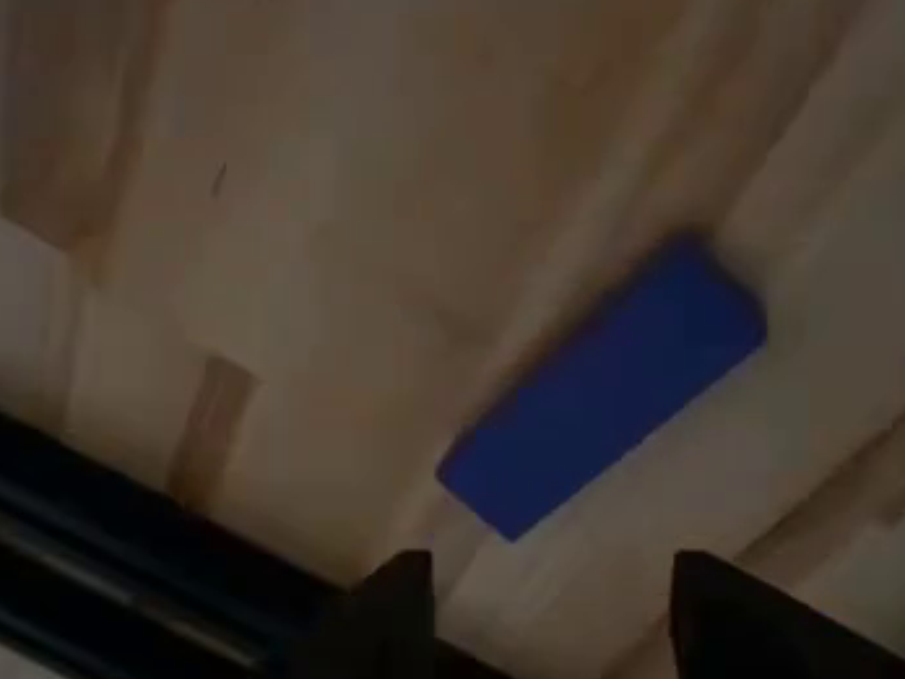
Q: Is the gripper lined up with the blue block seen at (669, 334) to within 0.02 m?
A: No.
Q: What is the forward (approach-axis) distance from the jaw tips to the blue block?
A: Still 0.058 m.
